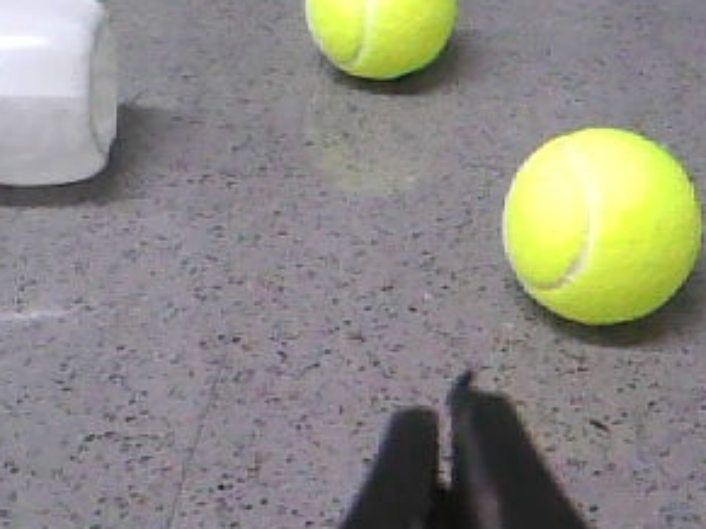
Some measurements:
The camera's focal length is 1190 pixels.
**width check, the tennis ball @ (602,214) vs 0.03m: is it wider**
yes

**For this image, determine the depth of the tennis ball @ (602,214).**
37.7cm

